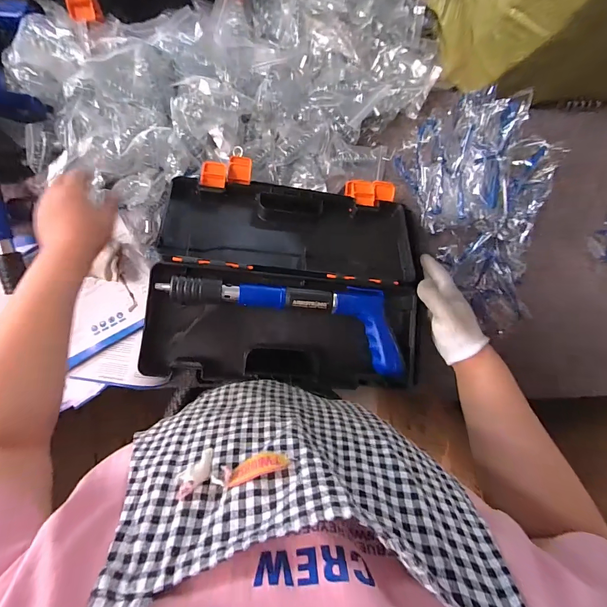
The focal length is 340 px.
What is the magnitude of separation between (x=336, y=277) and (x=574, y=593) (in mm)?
323

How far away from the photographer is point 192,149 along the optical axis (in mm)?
526

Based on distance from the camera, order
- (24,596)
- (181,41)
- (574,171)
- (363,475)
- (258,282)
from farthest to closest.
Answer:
(574,171) → (181,41) → (258,282) → (363,475) → (24,596)

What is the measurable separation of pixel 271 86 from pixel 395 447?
54.3 centimetres

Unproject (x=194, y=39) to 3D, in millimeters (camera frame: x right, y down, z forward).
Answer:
(-166, -401, 486)

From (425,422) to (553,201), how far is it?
2.229ft

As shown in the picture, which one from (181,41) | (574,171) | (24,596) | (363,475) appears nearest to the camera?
(24,596)

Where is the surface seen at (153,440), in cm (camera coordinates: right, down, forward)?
(-12.4, 11.1, 28.3)

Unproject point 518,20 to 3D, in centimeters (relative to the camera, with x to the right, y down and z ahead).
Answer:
(31.6, -42.0, 50.3)

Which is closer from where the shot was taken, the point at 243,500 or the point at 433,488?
the point at 243,500

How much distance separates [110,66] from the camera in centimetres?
46.3

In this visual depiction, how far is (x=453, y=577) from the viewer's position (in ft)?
0.68

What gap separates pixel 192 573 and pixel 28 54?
2.156 ft

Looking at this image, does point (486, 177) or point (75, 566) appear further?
point (486, 177)

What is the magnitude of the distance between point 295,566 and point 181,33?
636mm

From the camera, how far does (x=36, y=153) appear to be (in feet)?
1.63

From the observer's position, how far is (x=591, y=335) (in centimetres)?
73.6

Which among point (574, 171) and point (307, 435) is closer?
point (307, 435)

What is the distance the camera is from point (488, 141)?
1.798ft

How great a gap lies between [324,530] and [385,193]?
1.557 ft

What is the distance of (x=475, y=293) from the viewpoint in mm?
629

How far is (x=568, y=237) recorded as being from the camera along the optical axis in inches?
28.25

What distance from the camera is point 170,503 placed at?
0.726 feet
